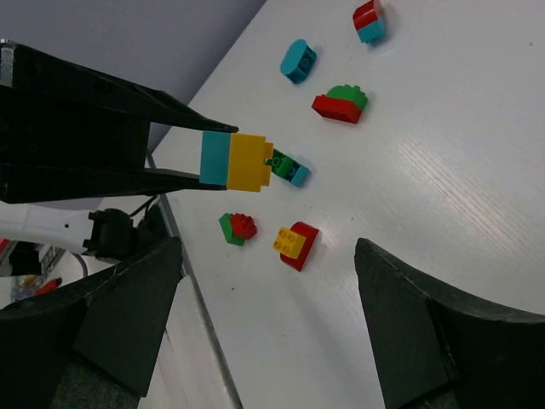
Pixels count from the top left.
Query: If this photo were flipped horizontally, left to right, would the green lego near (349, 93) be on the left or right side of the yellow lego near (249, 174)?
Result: left
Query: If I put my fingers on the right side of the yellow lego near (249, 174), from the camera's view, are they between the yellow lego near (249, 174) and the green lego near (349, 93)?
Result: yes
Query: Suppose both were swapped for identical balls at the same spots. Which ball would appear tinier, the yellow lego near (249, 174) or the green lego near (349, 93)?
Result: the green lego
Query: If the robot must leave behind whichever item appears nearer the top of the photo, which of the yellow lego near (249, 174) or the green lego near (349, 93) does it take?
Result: the yellow lego
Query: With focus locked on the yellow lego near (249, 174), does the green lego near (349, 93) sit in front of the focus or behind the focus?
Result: behind the focus
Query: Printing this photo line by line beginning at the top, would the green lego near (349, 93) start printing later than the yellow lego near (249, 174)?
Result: no
